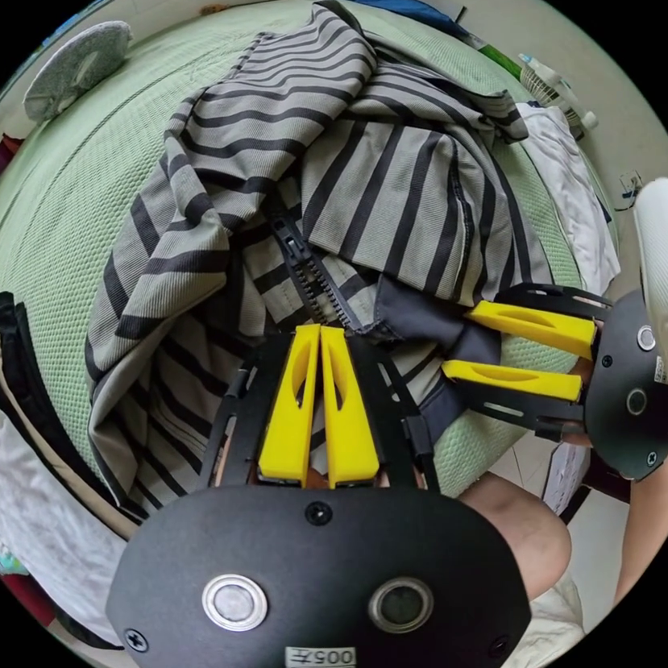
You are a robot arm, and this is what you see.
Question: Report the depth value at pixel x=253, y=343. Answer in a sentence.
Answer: From where the picture was taken, pixel x=253, y=343 is about 181 millimeters away.

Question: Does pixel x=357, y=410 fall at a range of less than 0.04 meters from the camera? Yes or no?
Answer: no

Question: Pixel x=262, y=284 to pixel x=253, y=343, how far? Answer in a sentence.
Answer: The actual distance between pixel x=262, y=284 and pixel x=253, y=343 is close to 50 millimeters.

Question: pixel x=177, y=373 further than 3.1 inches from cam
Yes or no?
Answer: yes

